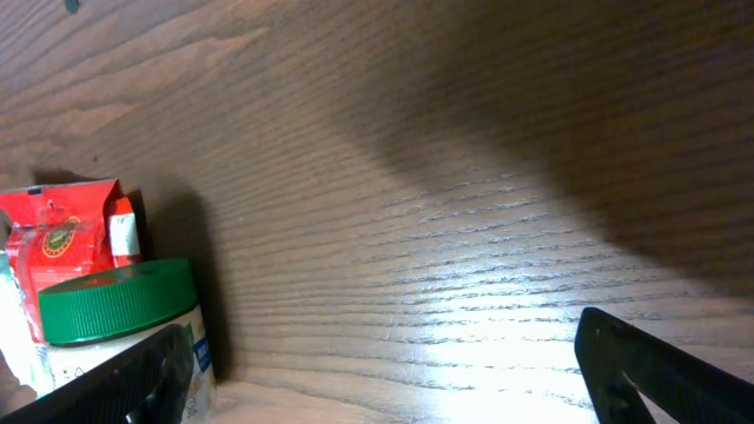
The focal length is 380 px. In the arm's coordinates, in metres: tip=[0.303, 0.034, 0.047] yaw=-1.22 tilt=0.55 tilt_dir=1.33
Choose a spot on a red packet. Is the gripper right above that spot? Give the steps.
Red packet: at (72, 239)
Where the gripper would land: (445, 282)
Error right in the picture ≈ -0.226 m
Error up in the picture ≈ -0.003 m
Picture right, in the arm's axes = (cos(yaw), sin(yaw)) = (cos(-1.22), sin(-1.22)) = (0.344, -0.939)
Picture up, in the arm's axes = (-sin(yaw), cos(yaw)) = (0.939, 0.344)
Move = error right · picture right + error up · picture up = -0.226 · (0.344, -0.939) + (-0.003) · (0.939, 0.344) = (-0.081, 0.211) m
New position = tip + move = (0.303, 0.034) + (-0.081, 0.211) = (0.222, 0.245) m
Length of the move = √((-0.081)² + 0.211²) = 0.226 m
Lined up (within 0.02 m)? 0.226 ≥ 0.02, so no
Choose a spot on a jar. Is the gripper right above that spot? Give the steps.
Jar: at (108, 307)
Where the gripper would land: (445, 282)
Error right in the picture ≈ -0.136 m
Error up in the picture ≈ -0.019 m
Picture right, in the arm's axes = (cos(yaw), sin(yaw)) = (cos(-1.22), sin(-1.22)) = (0.344, -0.939)
Picture up, in the arm's axes = (-sin(yaw), cos(yaw)) = (0.939, 0.344)
Move = error right · picture right + error up · picture up = -0.136 · (0.344, -0.939) + (-0.019) · (0.939, 0.344) = (-0.065, 0.121) m
New position = tip + move = (0.303, 0.034) + (-0.065, 0.121) = (0.238, 0.155) m
Length of the move = √((-0.065)² + 0.121²) = 0.137 m
Lined up (within 0.02 m)? 0.137 ≥ 0.02, so no
